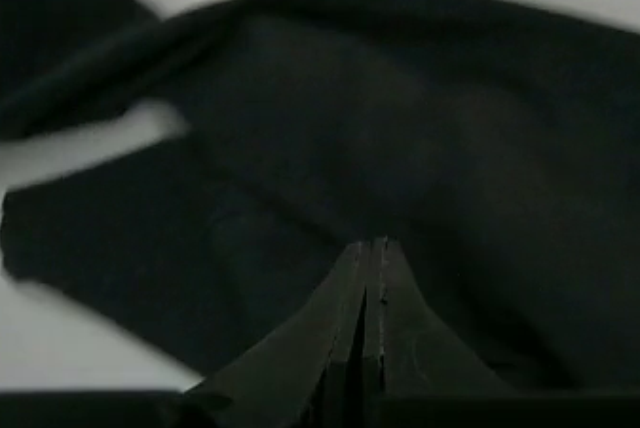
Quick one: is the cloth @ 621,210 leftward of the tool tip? No
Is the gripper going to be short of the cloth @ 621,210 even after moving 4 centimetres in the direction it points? Yes
